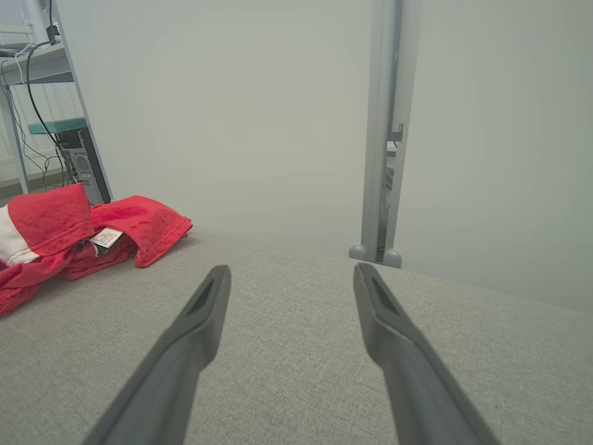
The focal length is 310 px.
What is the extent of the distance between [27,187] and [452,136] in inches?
76.08

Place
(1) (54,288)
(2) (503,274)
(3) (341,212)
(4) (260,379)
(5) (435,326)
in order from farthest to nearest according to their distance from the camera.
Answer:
(3) (341,212) → (2) (503,274) → (1) (54,288) → (5) (435,326) → (4) (260,379)

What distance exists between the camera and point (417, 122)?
53.4 cm

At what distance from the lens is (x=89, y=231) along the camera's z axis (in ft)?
1.10

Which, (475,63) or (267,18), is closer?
(475,63)

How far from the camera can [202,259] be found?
390mm

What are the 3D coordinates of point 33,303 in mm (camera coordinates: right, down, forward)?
(-284, 88, 314)

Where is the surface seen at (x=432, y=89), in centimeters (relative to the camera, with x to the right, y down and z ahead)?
(22.3, -21.7, 50.3)

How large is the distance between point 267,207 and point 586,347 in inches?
24.44

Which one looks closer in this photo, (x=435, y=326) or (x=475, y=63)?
(x=435, y=326)

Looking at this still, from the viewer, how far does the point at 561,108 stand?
0.43m

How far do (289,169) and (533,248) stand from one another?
1.562 ft

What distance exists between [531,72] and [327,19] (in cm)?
32.6

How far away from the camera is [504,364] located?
231mm

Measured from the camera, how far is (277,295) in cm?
31.1

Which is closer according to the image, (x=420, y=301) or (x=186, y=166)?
(x=420, y=301)

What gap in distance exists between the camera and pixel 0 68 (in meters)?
1.05

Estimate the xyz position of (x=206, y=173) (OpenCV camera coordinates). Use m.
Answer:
(-0.243, -0.133, 0.821)

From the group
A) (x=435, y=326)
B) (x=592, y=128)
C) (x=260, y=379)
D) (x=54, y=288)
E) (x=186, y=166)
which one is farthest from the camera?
(x=186, y=166)

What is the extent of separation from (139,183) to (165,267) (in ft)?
2.43

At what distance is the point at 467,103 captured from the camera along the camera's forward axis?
0.49m

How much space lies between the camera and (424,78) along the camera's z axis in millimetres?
503
